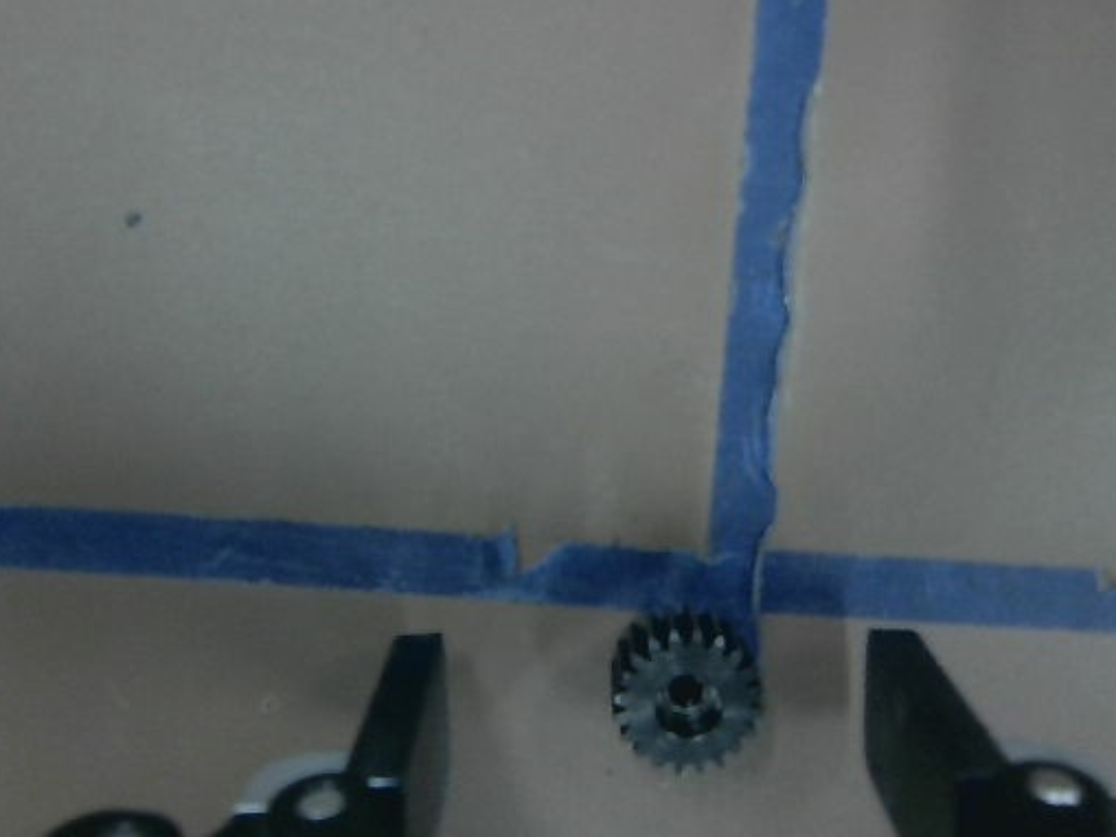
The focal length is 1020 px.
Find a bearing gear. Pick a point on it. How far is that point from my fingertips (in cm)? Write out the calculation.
Where the fingertips would meet: pixel (652, 679), depth ≈ 16.0 cm
Bearing gear: pixel (687, 693), depth ≈ 15.2 cm
Forward = object depth - fingertip depth = 15.2 - 16.0 = -0.8 cm
Right of the fingertips ≈ 0.5 cm
Down from the fingertips ≈ -0.1 cm
Straight-line distance = √(forward² + right² + down²) = √((-0.8)² + 0.5² + (-0.1)²) = 0.9 cm
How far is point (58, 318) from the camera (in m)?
0.15
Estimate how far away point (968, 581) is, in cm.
15.6
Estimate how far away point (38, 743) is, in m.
0.16
